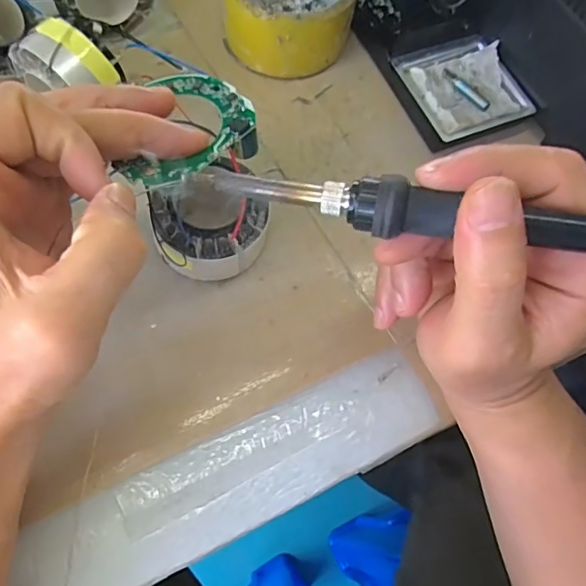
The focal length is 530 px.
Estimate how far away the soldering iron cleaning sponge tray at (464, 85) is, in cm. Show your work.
Edges: (392, 63), (536, 111)
Actual size ≈ 9.8 cm
Size in pixels = √((536 − 392)² + (111 − 63)²) = 152 px
Depth = focal length × actual size / size in pixels = 530 × 9.8 / 152 = 34.2 cm
